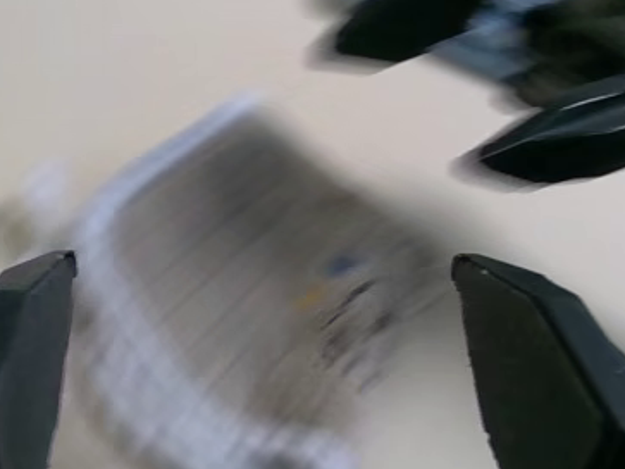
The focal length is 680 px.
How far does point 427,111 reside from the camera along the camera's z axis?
0.409m

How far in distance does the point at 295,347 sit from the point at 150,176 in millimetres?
96

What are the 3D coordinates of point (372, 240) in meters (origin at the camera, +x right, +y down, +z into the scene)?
(0.026, 0.003, 0.307)

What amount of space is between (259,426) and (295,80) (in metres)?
0.218

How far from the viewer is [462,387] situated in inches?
10.76

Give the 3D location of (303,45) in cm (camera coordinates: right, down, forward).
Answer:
(-0.6, -11.2, 41.1)

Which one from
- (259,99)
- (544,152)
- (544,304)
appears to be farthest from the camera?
(259,99)

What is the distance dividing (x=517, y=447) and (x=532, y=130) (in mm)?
133

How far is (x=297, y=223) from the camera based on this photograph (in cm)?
29.3

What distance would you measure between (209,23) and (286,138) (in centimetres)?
10.2

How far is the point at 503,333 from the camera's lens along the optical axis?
0.364ft

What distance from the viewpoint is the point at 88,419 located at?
7.82 inches

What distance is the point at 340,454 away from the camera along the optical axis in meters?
0.231

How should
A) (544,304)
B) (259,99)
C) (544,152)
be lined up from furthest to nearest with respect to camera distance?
(259,99)
(544,152)
(544,304)

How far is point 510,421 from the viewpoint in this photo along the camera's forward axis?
10.6 cm

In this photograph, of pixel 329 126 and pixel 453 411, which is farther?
pixel 329 126

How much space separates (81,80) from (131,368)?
16.4 cm

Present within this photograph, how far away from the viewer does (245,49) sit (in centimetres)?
38.7

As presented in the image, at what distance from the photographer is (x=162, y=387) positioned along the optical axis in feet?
0.708

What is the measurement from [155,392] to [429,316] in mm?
126

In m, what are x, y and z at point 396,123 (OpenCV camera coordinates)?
(0.045, -0.061, 0.388)

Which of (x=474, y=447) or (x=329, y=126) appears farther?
(x=329, y=126)
